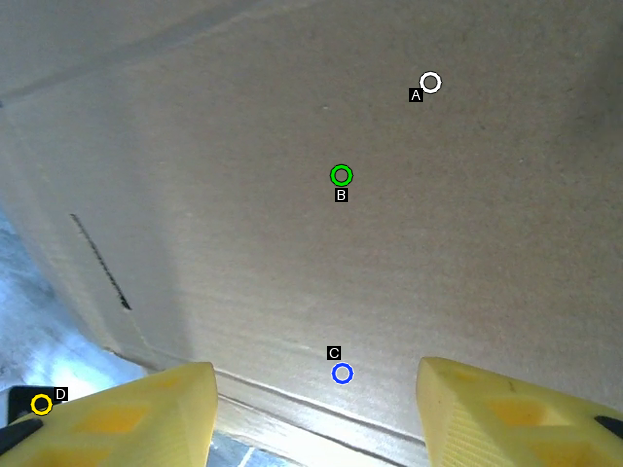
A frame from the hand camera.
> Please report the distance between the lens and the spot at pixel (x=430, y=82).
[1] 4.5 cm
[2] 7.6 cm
2
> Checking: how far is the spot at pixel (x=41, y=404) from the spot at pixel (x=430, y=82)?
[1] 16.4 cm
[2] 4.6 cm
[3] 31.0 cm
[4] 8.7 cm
3
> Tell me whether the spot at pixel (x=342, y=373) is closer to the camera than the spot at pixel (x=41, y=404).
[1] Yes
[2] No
1
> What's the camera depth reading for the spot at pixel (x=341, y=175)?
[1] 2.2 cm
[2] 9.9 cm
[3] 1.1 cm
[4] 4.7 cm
2
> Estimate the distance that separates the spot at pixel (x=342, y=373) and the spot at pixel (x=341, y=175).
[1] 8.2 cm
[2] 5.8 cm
1
